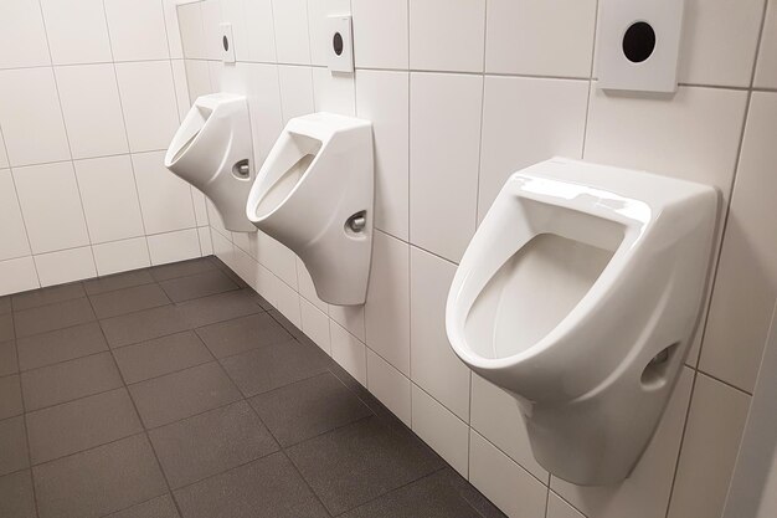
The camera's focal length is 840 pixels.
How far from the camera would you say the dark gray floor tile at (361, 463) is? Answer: 7.8 ft
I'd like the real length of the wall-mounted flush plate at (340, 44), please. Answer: 0.5 ft
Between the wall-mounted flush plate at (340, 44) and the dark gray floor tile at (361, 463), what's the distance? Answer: 3.9 ft
